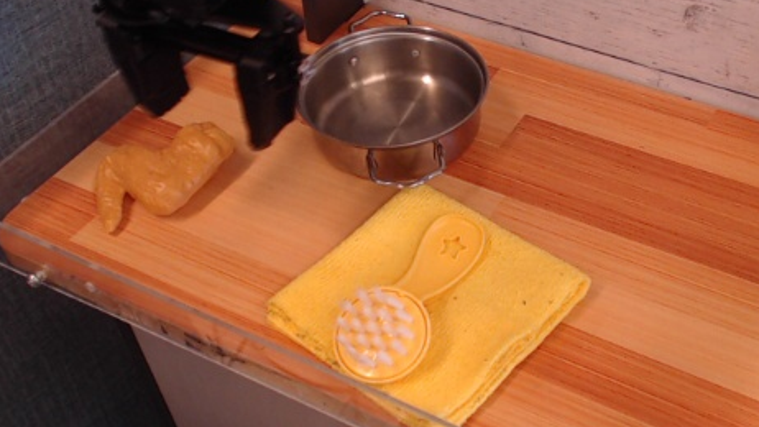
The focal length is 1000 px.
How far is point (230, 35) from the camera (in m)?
0.41
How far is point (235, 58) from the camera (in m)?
0.41
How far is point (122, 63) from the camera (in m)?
0.43
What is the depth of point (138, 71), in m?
0.43
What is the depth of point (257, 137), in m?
0.43
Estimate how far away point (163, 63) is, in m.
0.45
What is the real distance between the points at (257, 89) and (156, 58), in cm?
6.5
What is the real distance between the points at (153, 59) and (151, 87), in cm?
1.3
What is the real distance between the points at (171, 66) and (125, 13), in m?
0.04
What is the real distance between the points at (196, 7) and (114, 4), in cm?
5.1
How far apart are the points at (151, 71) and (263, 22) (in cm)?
7.8
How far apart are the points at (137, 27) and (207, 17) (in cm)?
4.6
